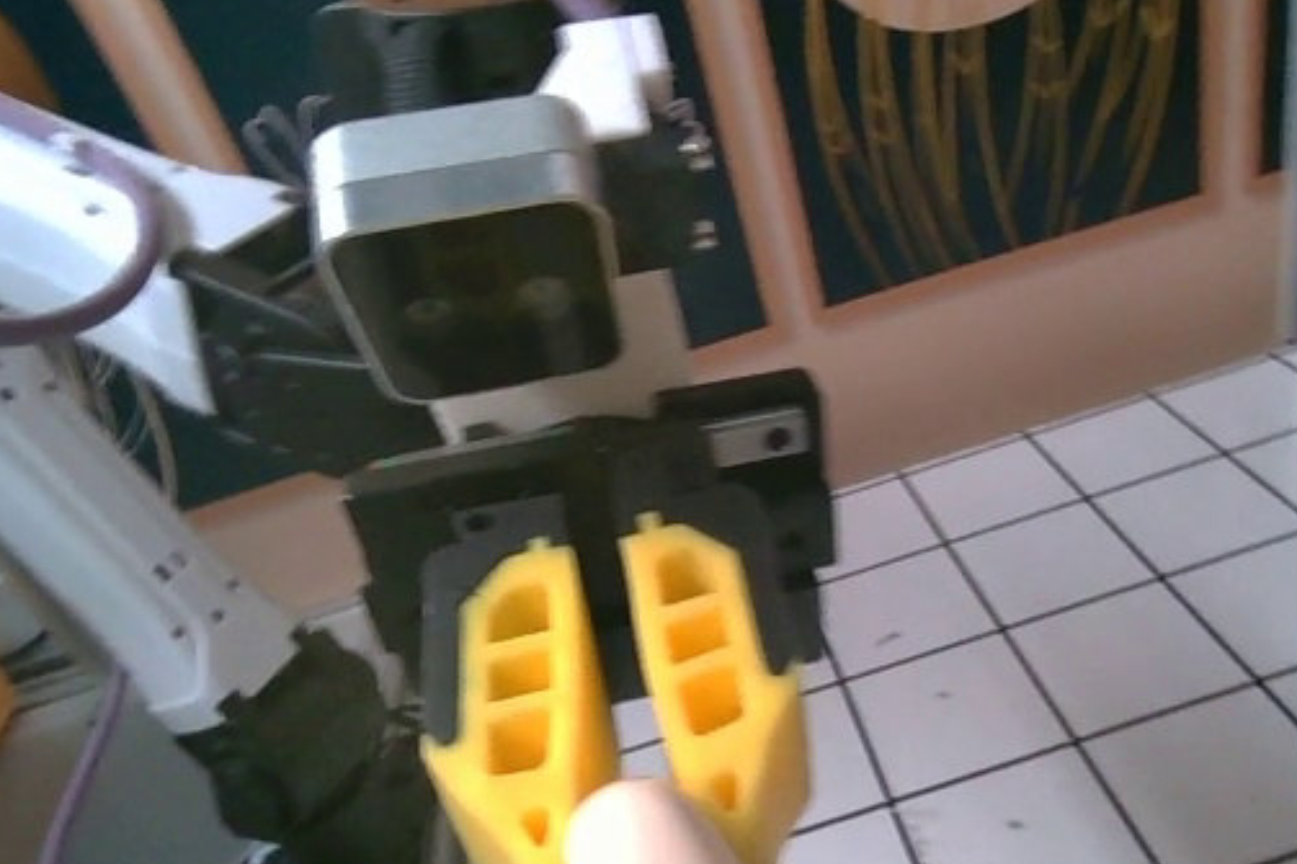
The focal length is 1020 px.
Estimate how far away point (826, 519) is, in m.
0.219
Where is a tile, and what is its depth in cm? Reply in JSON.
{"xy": [957, 713], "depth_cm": 56.0}
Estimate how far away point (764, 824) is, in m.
0.157
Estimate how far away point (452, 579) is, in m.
0.180
